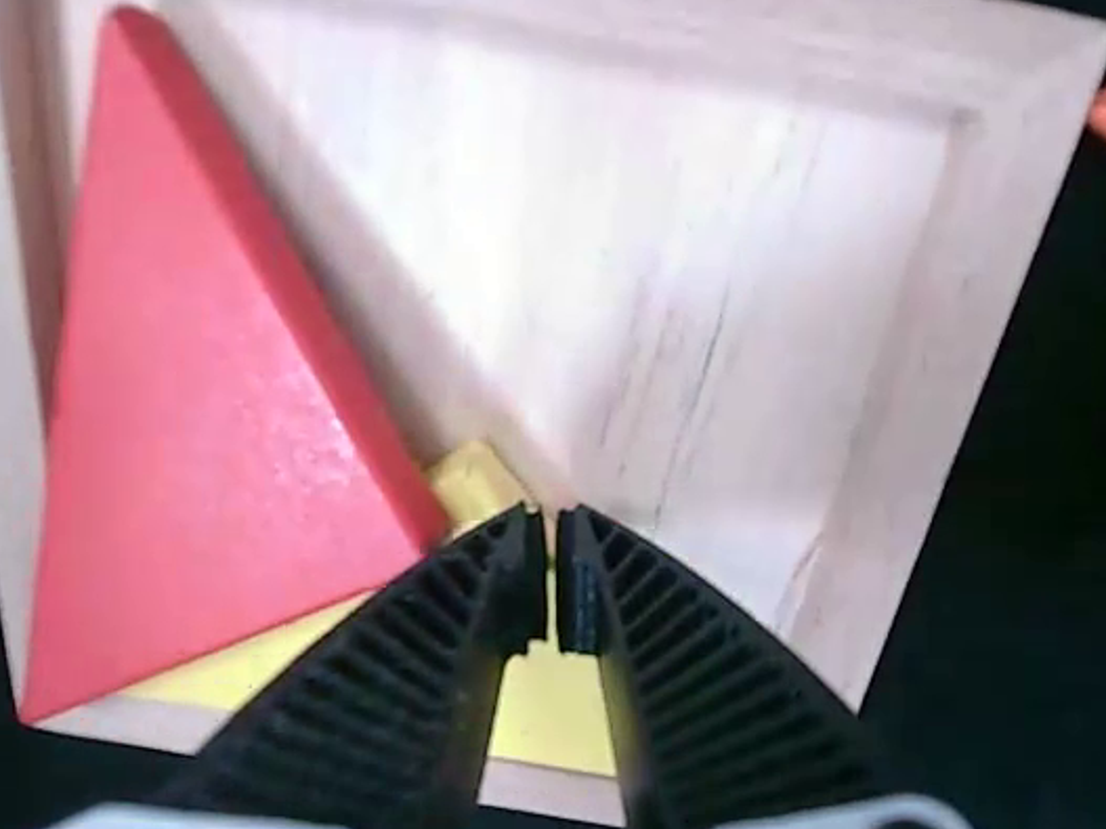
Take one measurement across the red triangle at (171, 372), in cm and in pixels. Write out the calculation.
Actual size ≈ 3.9 cm
Edge pixels: (57, 362), (375, 391)
Size in the image = √((375 - 57)² + (391 - 362)²) = 319 px
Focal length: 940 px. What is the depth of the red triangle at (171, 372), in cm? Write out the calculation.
Depth = focal length × actual size / size in the image = 940 × 3.9 / 319 = 11.5 cm
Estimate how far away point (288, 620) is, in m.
0.13
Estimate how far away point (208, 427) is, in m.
0.12
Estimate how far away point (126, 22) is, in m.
0.10
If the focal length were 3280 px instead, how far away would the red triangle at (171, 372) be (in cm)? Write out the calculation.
Depth = focal length × actual size / size in the image = 3280 × 3.9 / 319 = 40.1 cm
